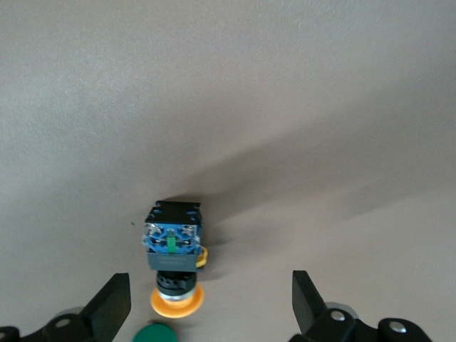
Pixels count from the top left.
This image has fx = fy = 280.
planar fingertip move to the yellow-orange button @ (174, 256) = Left: 1in, up: 0in.
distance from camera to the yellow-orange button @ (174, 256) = 7in.
